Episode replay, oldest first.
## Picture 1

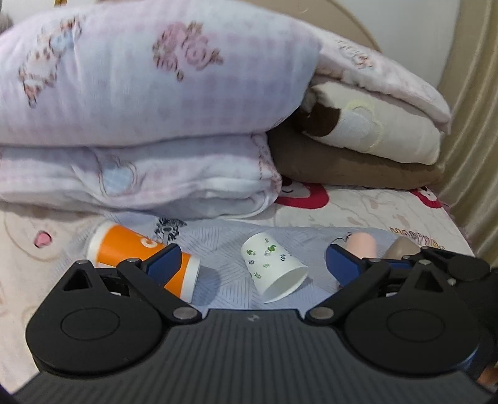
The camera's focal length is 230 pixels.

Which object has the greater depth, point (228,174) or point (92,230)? Point (228,174)
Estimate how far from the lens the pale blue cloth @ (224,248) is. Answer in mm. 337 mm
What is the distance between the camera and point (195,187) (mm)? 337 mm
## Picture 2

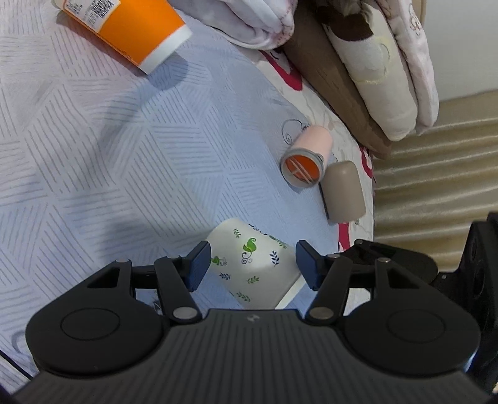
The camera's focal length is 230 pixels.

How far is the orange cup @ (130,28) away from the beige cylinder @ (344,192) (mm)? 383 mm
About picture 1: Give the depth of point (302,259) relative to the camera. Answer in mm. 354 mm
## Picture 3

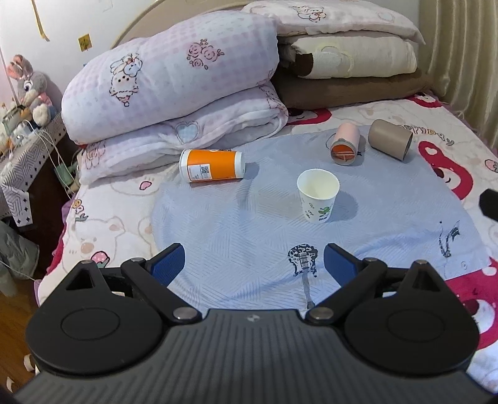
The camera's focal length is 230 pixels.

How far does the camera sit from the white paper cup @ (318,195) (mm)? 375 mm
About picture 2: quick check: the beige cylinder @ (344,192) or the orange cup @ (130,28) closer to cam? The orange cup
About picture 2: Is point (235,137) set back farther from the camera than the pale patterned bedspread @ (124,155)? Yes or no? Yes
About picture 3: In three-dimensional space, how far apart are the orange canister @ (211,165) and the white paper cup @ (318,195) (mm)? 229 mm
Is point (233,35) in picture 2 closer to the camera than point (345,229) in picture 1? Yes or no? Yes
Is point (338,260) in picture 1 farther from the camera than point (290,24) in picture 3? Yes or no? No
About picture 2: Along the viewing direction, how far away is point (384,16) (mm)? 318 mm
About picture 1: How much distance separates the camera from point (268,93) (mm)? 281 mm
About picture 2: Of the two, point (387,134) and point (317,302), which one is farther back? Point (387,134)
